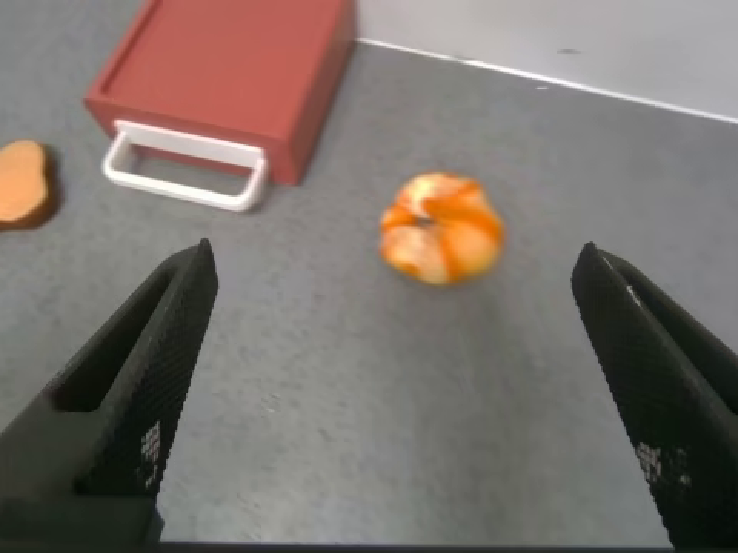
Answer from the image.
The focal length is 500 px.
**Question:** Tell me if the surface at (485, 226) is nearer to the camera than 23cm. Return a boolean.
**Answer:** False

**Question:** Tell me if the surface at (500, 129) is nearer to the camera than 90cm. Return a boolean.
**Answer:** True

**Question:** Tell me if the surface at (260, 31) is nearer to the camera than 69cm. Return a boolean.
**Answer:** True

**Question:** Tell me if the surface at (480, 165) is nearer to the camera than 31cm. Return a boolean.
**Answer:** False

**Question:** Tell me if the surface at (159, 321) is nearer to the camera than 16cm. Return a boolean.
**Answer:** True

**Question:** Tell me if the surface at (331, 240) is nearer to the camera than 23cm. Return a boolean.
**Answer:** False

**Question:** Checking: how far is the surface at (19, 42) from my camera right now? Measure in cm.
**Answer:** 57.8cm.

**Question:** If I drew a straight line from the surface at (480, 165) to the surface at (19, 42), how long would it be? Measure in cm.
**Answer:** 55.7cm.

